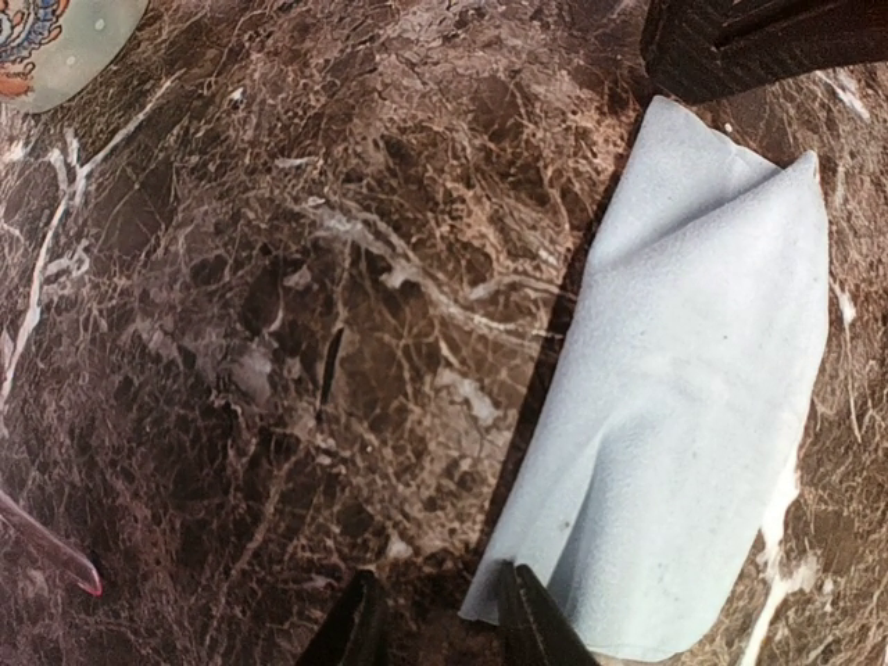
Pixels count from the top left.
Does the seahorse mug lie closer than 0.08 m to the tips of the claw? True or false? false
